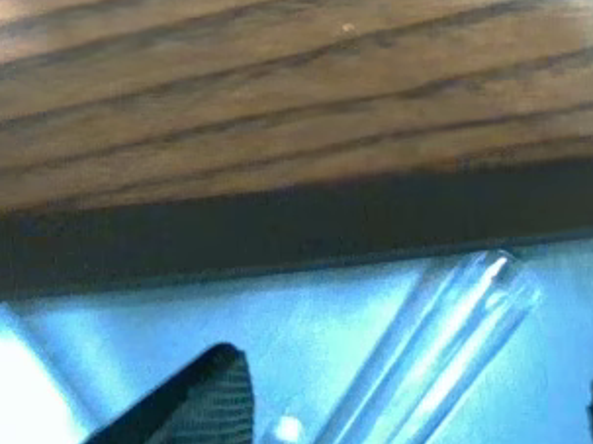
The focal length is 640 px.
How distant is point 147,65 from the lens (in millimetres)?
112

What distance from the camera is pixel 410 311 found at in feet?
0.412

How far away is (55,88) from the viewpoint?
116mm

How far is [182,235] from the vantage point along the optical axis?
0.311 feet

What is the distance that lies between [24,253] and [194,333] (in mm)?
41

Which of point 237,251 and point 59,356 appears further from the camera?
point 59,356

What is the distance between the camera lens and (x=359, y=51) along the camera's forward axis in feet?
0.350

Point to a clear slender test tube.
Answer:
(453, 341)

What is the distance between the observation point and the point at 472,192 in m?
0.097

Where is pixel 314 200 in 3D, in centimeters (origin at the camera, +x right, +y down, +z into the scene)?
(0.3, -0.4, 10.6)

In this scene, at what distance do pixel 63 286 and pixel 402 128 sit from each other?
0.194 ft

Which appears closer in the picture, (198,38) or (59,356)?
(198,38)

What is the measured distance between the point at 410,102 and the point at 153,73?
0.043m

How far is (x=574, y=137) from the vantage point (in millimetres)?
108

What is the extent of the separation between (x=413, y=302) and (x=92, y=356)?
0.064 meters

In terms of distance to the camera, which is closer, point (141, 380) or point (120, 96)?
point (120, 96)

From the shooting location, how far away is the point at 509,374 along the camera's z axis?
0.129 m

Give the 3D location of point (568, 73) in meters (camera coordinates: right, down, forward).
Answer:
(0.047, -0.026, 0.103)
